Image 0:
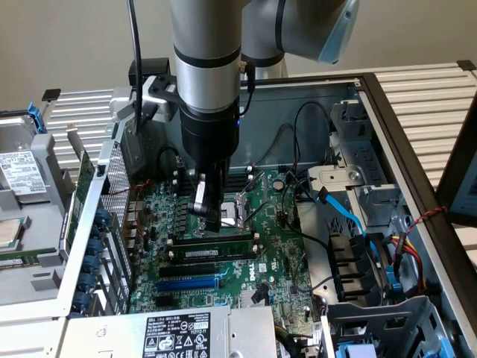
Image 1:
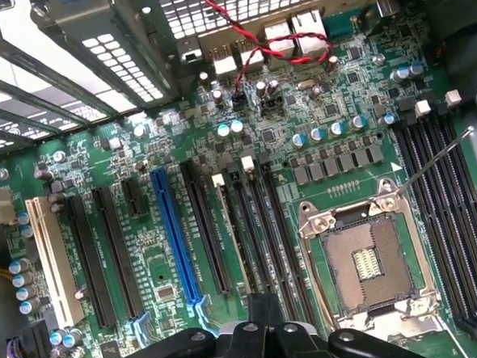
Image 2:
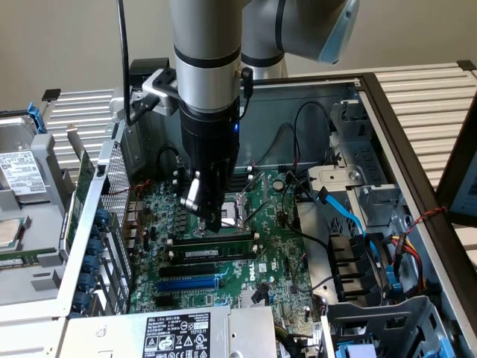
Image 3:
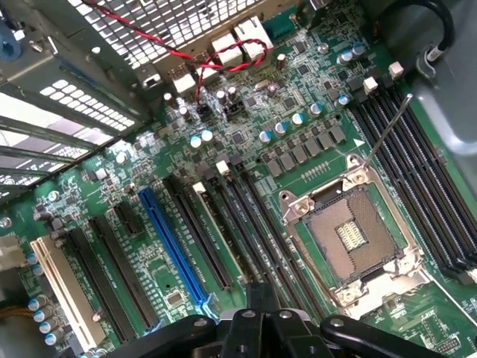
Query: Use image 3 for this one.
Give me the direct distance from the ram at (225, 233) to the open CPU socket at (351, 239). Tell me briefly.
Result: I'd say 9.1 centimetres.
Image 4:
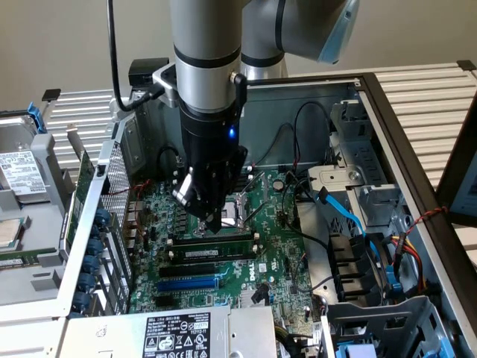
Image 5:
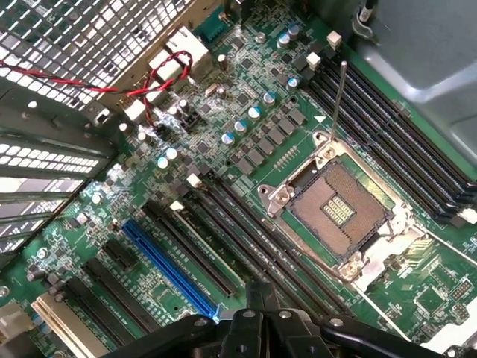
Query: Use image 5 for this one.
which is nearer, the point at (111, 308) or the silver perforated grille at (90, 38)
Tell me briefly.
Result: The silver perforated grille at (90, 38) is in front.
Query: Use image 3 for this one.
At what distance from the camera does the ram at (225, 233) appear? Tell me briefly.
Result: That's 21.0 centimetres.
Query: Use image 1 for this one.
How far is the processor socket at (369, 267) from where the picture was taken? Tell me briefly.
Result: That's 21.1 centimetres.
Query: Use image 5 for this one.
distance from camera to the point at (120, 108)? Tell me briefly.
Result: The point at (120, 108) sits about 20.8 centimetres away.
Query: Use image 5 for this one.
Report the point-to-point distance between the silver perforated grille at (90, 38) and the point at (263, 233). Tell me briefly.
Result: The distance is about 15.6 centimetres.
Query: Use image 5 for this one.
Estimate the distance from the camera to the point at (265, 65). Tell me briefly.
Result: It's roughly 21.6 centimetres from the lens.
